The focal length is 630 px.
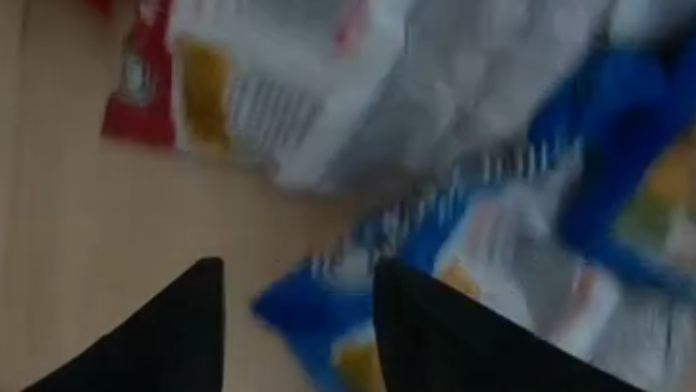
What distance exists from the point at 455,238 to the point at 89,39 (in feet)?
0.374

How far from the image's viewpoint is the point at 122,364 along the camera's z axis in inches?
2.53

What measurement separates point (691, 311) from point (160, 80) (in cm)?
15.6

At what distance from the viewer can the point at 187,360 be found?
6.8cm

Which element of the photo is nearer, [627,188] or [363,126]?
[363,126]

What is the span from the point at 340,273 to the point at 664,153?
9.6cm

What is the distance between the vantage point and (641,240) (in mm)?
169

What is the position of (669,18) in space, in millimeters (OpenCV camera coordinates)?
(85, -48, 180)

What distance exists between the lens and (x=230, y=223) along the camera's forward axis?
0.179m

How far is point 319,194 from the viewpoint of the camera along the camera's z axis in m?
0.187

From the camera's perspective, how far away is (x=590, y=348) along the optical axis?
0.157 metres

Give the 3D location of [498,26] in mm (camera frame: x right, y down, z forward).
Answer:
(29, -34, 129)

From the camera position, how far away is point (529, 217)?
16.6 cm

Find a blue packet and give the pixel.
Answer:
[349, 309]

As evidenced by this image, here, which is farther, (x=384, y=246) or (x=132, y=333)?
(x=384, y=246)

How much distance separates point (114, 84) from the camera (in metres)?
0.170

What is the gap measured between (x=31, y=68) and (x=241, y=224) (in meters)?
0.074

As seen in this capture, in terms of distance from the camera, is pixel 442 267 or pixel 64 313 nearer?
pixel 442 267
